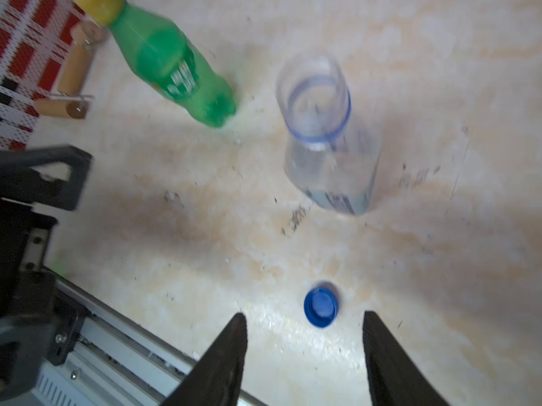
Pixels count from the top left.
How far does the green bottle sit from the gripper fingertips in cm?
25.3
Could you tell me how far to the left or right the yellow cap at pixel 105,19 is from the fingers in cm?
left: 16.2
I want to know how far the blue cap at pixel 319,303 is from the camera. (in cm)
22.8
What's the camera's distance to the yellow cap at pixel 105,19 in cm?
18.1
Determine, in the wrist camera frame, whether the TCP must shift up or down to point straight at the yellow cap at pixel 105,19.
up
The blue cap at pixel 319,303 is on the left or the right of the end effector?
right
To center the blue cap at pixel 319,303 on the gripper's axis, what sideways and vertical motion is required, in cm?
right: 1.3 / down: 10.1
